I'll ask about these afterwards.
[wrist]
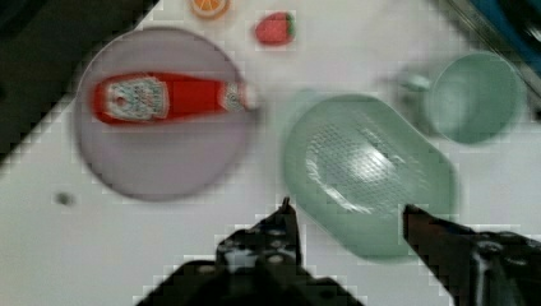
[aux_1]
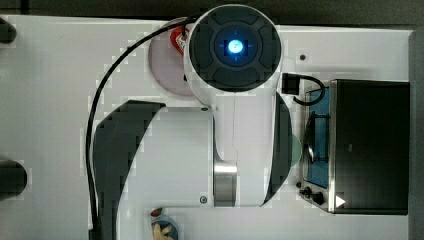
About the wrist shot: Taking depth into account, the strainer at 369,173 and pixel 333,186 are 56mm apart.
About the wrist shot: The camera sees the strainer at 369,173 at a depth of 575mm.
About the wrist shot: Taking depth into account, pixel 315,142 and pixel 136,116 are 252mm apart.
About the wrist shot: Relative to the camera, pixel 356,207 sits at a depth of 571mm.
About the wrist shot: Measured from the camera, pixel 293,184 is 568mm away.
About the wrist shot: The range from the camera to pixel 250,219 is 583mm.
